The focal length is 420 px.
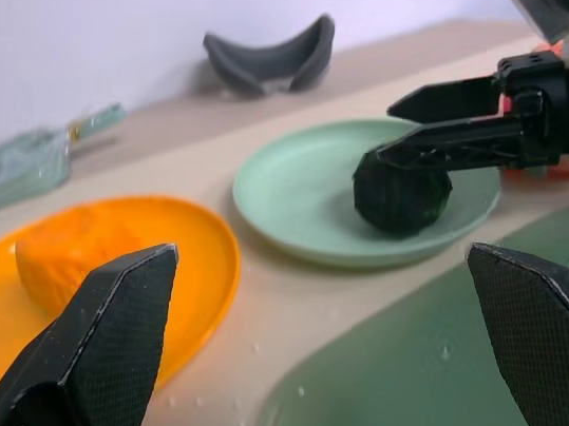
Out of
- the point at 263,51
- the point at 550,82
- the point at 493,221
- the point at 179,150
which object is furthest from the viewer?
the point at 263,51

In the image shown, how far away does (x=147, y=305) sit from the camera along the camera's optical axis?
0.081m

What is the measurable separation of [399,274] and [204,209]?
14.0 cm

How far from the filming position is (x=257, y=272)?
262 millimetres

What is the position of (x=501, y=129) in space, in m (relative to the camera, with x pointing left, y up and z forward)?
(-0.115, 0.045, 0.220)

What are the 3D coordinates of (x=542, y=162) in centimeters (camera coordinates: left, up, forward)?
(-14.2, 2.8, 22.8)

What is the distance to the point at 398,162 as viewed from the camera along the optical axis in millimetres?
244

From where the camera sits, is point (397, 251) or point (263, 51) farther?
point (263, 51)

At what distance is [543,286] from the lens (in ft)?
0.235

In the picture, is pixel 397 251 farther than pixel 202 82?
No

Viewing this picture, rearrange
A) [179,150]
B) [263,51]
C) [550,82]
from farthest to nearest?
[263,51]
[179,150]
[550,82]

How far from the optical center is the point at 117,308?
69 mm

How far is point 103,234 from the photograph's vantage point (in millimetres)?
237

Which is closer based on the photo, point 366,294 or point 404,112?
point 366,294

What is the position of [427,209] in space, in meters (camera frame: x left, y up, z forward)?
(-0.087, 0.002, 0.254)

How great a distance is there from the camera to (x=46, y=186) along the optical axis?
39.7cm

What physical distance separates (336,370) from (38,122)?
486 millimetres

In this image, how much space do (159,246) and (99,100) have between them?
1.674ft

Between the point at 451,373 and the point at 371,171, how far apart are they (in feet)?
0.409

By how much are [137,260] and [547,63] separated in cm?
23.2

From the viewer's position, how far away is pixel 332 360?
0.199 metres

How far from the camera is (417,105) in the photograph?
307 millimetres
